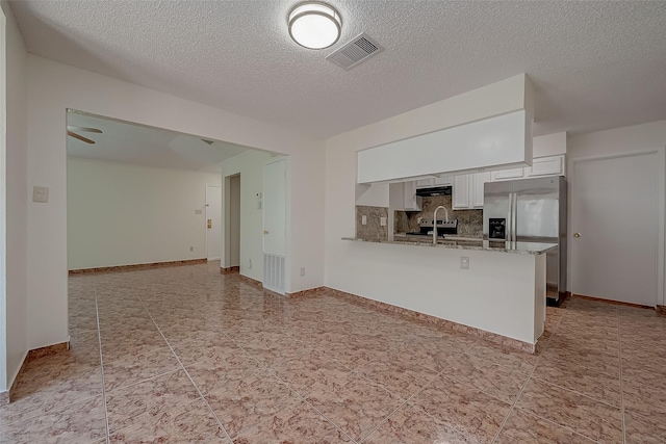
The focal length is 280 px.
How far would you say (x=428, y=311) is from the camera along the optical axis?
10.3 feet

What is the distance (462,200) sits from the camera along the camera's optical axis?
468 centimetres

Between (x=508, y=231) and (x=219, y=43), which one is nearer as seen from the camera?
(x=219, y=43)

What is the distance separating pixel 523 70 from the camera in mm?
2344

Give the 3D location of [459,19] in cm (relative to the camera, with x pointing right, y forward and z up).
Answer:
(80, 177, 129)

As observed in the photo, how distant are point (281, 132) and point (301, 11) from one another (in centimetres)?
226

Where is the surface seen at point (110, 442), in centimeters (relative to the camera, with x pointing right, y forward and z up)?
(-111, 138, -110)

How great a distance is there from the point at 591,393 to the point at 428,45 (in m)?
2.63

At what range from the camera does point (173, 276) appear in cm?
562

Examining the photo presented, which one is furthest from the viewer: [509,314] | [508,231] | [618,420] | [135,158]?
[135,158]

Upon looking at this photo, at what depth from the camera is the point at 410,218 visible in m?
5.55

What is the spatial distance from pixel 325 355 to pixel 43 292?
2352 mm

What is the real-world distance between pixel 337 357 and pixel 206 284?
3.49 meters

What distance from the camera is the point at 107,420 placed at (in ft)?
5.06

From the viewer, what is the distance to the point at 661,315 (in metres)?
3.41

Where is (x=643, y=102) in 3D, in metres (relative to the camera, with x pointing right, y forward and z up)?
(3.36, 3.00, 1.30)

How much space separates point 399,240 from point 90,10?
321 cm

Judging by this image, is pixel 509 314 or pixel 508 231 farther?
pixel 508 231

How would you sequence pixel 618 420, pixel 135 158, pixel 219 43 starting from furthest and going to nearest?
pixel 135 158 > pixel 219 43 > pixel 618 420

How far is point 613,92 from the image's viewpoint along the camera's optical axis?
2.76 metres

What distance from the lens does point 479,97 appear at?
2.67 metres

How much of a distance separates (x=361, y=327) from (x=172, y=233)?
606cm
